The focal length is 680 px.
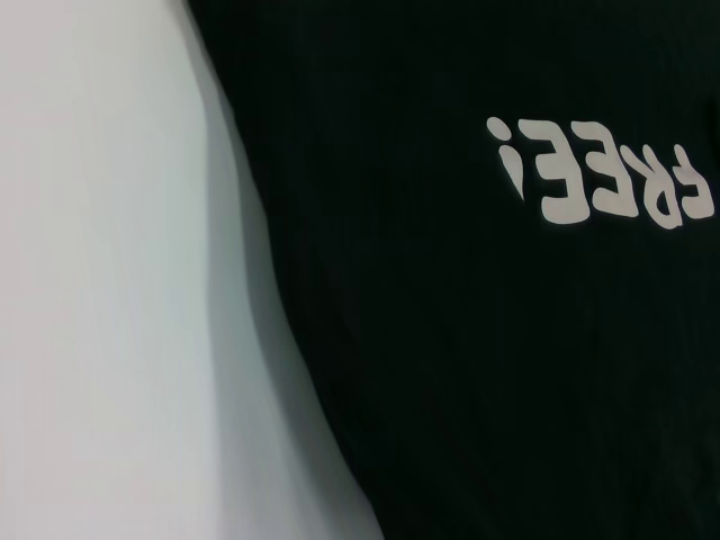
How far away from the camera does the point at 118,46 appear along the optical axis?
0.723 ft

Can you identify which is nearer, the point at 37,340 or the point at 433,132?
the point at 37,340

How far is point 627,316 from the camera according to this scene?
306 mm

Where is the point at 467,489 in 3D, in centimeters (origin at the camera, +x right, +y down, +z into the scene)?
(3.7, 7.1, 22.4)

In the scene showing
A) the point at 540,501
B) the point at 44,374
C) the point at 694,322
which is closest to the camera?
the point at 44,374

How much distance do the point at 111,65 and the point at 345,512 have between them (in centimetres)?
15.7

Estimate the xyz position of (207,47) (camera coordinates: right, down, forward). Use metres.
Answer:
(-0.050, -0.079, 0.241)

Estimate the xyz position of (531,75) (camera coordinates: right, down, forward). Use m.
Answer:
(0.088, -0.097, 0.337)

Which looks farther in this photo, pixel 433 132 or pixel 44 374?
pixel 433 132

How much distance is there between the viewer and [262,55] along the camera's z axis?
0.788 feet

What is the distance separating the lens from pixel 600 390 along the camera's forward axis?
0.909ft

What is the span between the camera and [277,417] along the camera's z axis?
0.686 feet

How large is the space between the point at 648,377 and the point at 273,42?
8.21 inches

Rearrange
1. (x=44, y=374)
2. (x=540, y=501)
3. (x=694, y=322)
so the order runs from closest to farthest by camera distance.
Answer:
(x=44, y=374)
(x=540, y=501)
(x=694, y=322)

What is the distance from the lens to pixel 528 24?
35.1 cm

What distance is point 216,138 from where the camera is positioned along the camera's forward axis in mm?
230

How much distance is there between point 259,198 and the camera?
9.15 inches

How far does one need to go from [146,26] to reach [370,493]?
169mm

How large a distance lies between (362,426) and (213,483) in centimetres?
4.9

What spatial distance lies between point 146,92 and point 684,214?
0.284 meters

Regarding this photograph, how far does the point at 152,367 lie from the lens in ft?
0.631

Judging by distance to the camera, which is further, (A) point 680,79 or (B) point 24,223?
(A) point 680,79

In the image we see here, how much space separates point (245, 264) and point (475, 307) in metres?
0.089
